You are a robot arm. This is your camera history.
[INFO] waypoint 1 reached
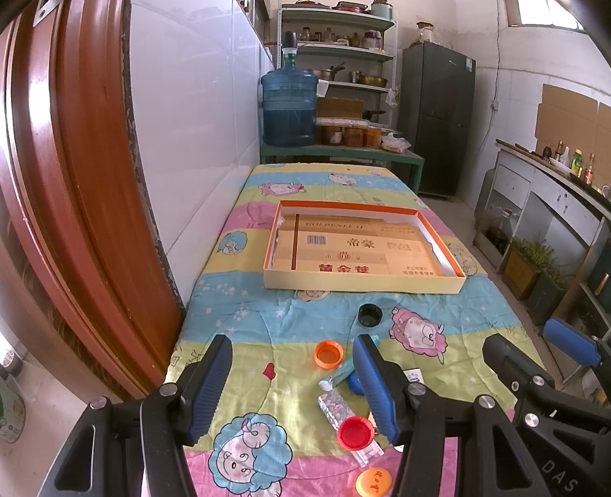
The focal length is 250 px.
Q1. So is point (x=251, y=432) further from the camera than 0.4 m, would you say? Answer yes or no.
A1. no

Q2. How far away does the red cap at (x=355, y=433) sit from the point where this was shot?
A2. 0.16 m

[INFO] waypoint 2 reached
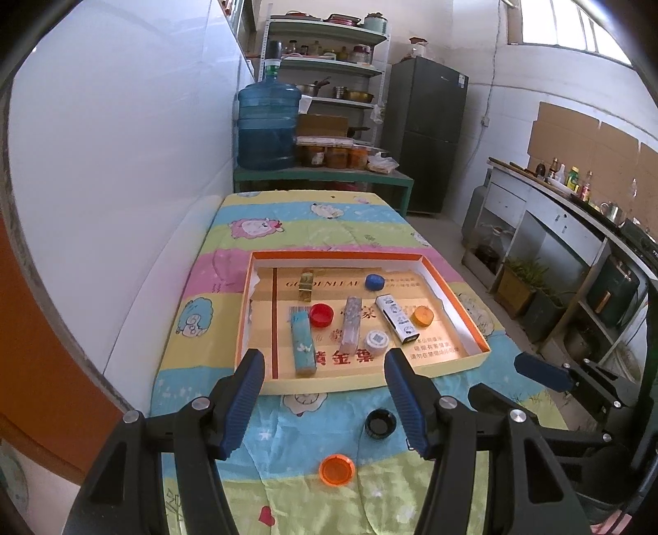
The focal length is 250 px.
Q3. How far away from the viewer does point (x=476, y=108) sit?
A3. 1.54 m

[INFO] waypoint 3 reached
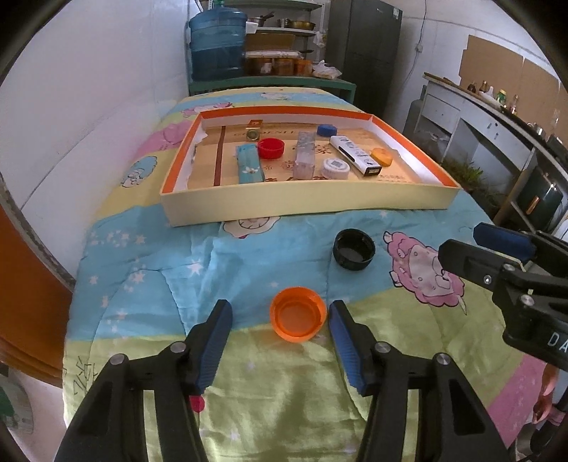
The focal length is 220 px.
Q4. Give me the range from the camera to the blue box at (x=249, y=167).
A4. 0.19 m

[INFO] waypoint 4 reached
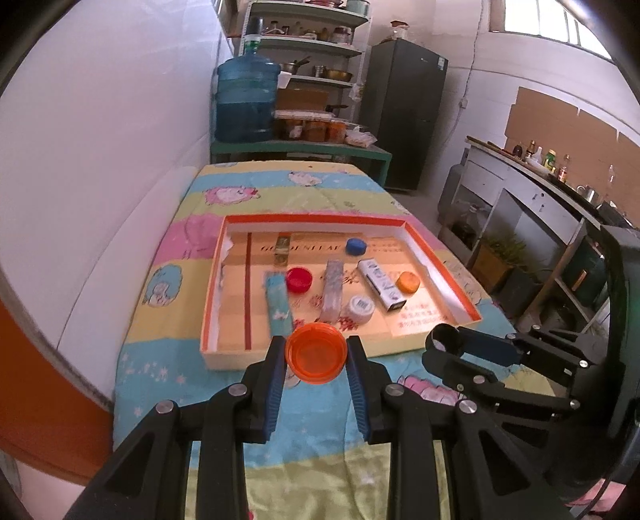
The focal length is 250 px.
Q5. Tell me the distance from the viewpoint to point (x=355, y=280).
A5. 0.31 m

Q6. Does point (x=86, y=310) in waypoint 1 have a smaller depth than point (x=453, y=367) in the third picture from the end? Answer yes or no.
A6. yes

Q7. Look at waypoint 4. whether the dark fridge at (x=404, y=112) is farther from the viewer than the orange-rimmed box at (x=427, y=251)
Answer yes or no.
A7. yes

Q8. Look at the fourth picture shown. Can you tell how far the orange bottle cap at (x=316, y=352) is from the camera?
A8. 0.12 m

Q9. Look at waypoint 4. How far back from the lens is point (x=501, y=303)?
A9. 1.09 m

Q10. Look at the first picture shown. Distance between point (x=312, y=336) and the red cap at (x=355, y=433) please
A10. 0.13 m

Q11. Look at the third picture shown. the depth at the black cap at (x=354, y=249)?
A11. 0.15 m

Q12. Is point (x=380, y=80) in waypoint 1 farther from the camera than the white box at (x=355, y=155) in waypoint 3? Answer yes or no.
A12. yes

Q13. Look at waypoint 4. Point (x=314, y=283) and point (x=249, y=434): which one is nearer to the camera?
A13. point (x=249, y=434)

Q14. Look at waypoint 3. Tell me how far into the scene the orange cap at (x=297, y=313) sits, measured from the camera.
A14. 0.12 m

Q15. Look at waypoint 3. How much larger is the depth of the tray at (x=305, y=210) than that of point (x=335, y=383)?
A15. 0.07 m

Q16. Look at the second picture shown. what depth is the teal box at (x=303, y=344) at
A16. 0.28 m

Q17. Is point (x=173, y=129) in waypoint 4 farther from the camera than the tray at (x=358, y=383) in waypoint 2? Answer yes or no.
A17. yes

